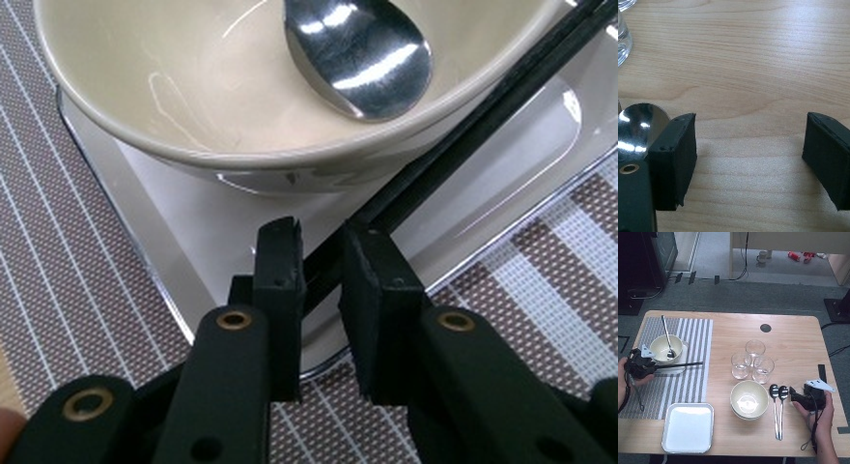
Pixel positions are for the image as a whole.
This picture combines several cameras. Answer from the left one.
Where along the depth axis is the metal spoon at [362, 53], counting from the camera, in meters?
0.124 meters
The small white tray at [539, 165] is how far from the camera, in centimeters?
13.6 centimeters
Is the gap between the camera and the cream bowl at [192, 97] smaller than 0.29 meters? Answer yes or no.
Yes
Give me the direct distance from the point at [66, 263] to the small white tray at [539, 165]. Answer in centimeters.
16.7 centimeters
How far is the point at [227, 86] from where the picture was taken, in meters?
0.146 meters
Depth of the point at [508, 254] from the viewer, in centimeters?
13.1 centimeters
